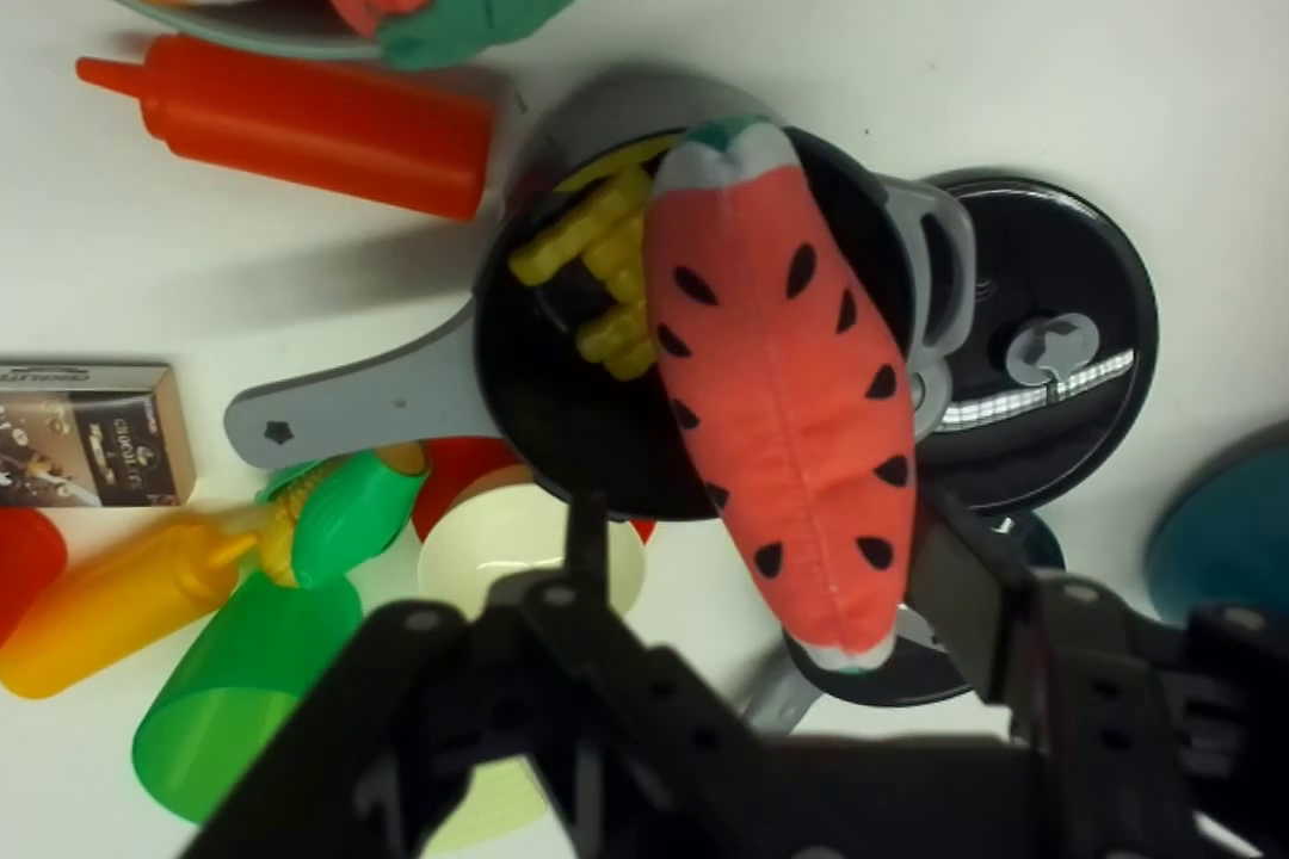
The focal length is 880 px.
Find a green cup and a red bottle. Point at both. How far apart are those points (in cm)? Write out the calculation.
Green cup: at (222, 728), depth ≈ 33.8 cm
Red bottle: at (316, 127), depth ≈ 24.2 cm
Difference across the image ≈ 21.0 cm
Depth difference = 33.8 - 24.2 = 9.6 cm
Distance = sqrt(difference across the image^2 + depth difference^2) = sqrt(21.0^2 + 9.6^2) = 23.1 cm
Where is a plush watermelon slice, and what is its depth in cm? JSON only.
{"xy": [782, 394], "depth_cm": 15.9}
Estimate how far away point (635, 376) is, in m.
0.303
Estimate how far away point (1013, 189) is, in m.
0.284
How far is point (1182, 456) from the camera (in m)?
0.359
